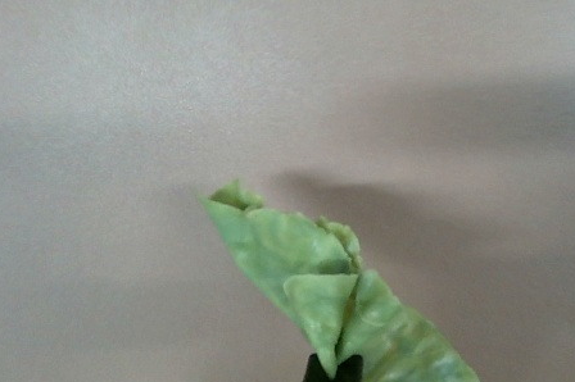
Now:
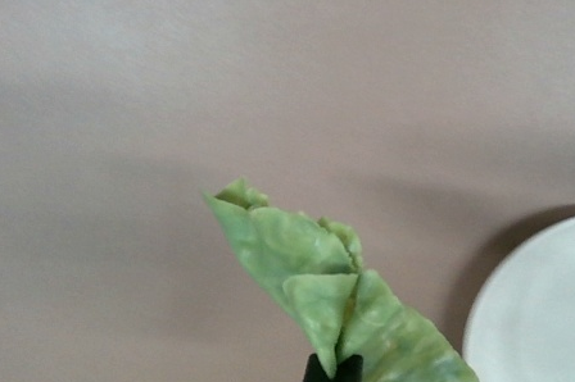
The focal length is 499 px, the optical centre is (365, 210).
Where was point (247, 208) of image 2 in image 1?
moved
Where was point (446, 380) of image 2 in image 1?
moved
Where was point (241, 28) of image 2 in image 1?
[500, 62]
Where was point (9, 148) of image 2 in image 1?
[193, 273]
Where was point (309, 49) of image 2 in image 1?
out of view
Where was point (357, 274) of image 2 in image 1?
moved
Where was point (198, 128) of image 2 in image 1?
[446, 209]
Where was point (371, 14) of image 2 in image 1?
out of view
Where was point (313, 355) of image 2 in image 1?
on the gripper
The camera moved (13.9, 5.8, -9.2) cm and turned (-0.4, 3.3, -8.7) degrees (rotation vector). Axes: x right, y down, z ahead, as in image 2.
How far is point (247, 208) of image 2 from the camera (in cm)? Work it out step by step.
Match in image 1: it moved, so can't triangulate
Depth by eye: about 16.2 cm
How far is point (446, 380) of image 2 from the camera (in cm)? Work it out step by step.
Match in image 1: it moved, so can't triangulate
Depth by eye: about 16.2 cm
